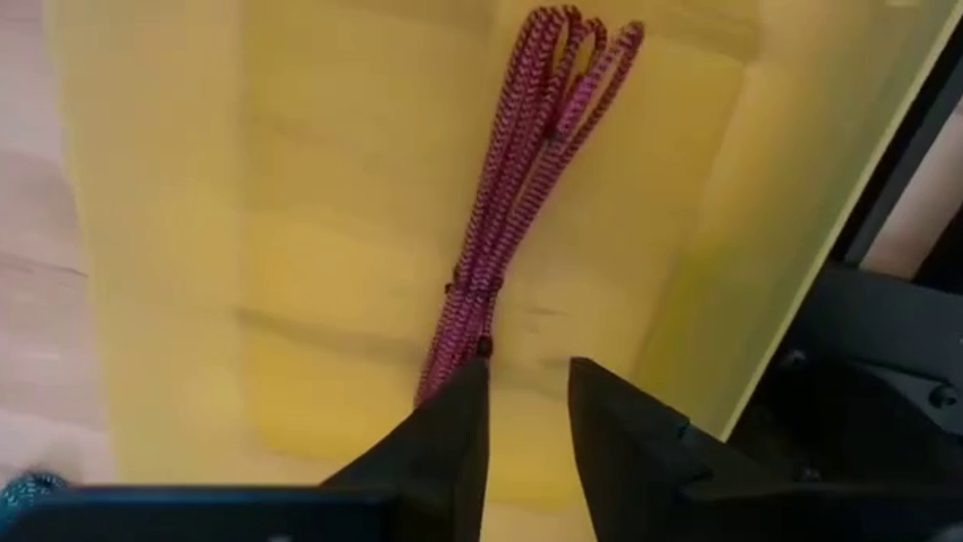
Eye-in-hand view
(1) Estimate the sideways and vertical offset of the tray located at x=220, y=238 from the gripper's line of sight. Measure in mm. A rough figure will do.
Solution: Left by 119 millimeters, then up by 2 millimeters.
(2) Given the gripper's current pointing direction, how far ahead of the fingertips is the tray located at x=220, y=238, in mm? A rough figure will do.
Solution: 106 millimeters.
